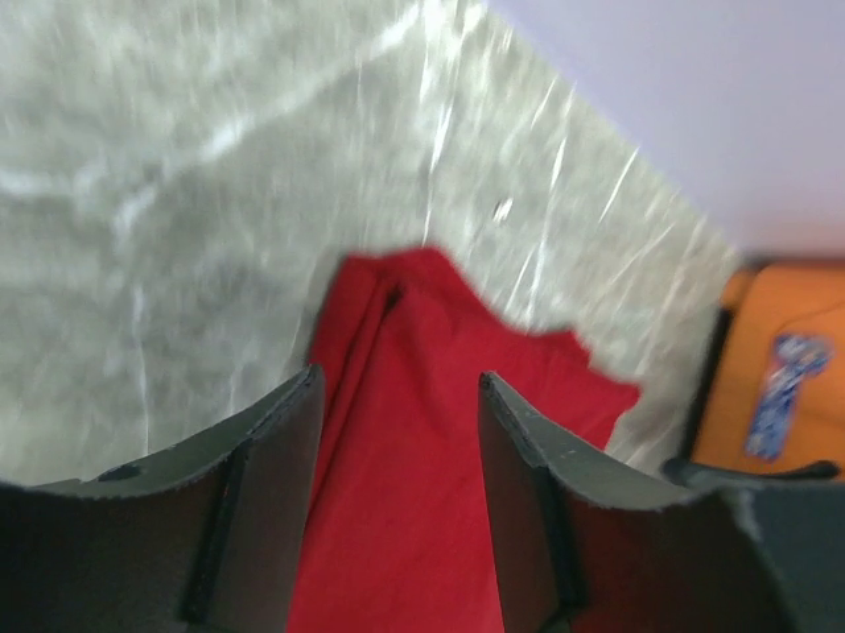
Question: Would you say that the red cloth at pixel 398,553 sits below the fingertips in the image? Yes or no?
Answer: yes

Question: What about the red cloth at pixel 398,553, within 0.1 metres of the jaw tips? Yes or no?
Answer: no

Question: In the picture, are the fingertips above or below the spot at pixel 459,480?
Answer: above

